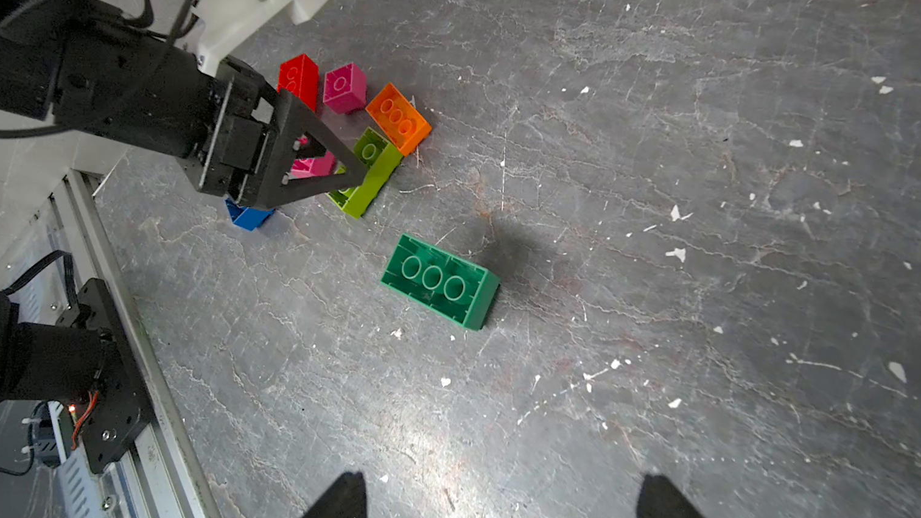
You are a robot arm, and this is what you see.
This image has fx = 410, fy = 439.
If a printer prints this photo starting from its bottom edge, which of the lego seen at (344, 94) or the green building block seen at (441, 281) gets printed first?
the green building block
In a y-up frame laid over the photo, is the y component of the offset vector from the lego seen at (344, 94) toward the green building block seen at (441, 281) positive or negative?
negative
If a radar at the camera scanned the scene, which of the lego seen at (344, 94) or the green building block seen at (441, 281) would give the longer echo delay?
the lego
